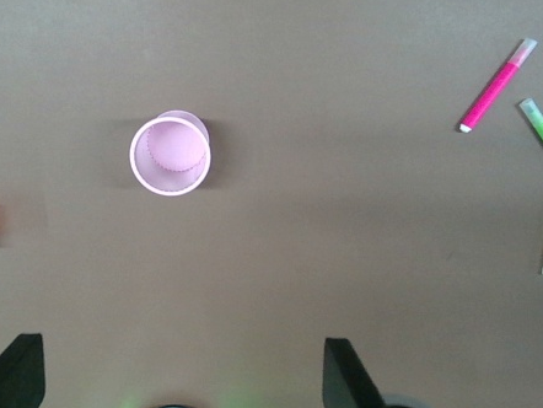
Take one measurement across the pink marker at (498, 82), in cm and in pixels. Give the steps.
True span ≈ 13.7 cm
Endpoints: (462, 131), (532, 39)
Span in the image = √((532 - 462)² + (131 - 39)²) = 116 px
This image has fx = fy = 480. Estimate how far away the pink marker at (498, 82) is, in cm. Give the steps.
Depth = focal length · true span / span in the image = 480 · 13.7 / 116 = 56.7 cm
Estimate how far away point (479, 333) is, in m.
0.696
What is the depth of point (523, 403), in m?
0.727
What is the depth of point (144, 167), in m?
0.565
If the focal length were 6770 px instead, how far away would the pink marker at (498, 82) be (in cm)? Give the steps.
Depth = focal length · true span / span in the image = 6770 · 13.7 / 116 = 799.6 cm
